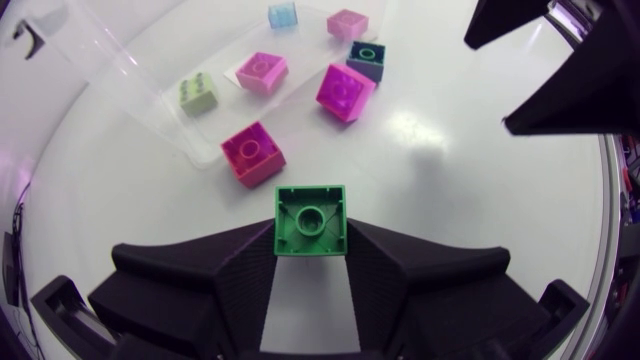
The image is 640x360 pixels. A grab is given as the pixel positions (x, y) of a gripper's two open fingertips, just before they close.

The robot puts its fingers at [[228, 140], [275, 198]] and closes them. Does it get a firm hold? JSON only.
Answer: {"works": true}

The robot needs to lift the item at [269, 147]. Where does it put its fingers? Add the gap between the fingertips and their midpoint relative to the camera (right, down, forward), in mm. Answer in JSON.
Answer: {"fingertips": [[225, 181], [289, 139]], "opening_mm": 54, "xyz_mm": [-38, -2, 155]}

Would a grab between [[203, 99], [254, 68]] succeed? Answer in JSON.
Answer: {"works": false, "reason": "finger_hits_object"}

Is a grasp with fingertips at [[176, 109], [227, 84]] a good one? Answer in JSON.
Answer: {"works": true}

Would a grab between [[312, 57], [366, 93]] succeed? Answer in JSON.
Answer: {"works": false, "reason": "finger_hits_object"}

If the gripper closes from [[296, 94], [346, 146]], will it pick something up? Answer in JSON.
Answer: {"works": false, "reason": "misses"}

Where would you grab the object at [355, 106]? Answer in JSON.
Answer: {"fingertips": [[317, 85], [373, 117]]}

